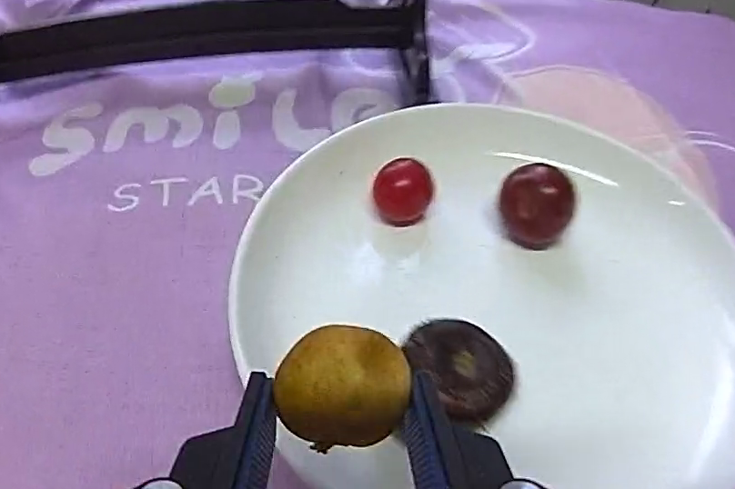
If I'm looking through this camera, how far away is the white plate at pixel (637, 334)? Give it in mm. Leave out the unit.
242
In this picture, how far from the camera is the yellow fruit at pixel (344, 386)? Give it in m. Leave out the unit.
0.107
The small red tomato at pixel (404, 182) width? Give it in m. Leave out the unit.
0.030
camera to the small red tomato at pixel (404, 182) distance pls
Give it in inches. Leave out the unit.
10.6
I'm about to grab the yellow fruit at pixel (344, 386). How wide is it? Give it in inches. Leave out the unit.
1.1
